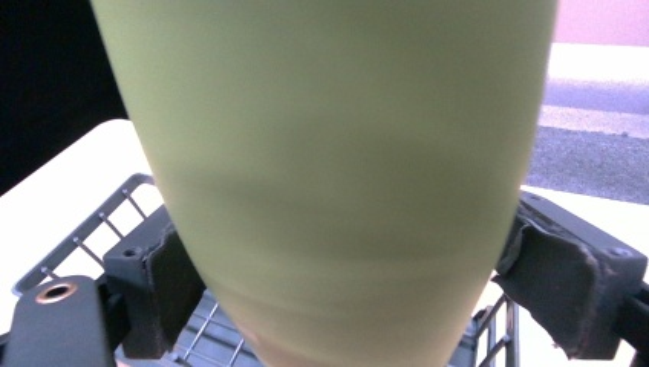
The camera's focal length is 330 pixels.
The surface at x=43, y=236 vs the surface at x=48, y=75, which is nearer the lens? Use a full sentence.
Of the surface at x=48, y=75 and the surface at x=43, y=236, the one nearer the lens is the surface at x=43, y=236.
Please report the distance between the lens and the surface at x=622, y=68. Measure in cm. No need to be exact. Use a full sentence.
The camera sees the surface at x=622, y=68 at a depth of 130 centimetres.
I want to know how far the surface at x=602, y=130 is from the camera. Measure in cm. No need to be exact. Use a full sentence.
By my estimate, the surface at x=602, y=130 is 132 centimetres from the camera.
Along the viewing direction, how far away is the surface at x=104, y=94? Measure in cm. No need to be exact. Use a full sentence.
By my estimate, the surface at x=104, y=94 is 104 centimetres from the camera.
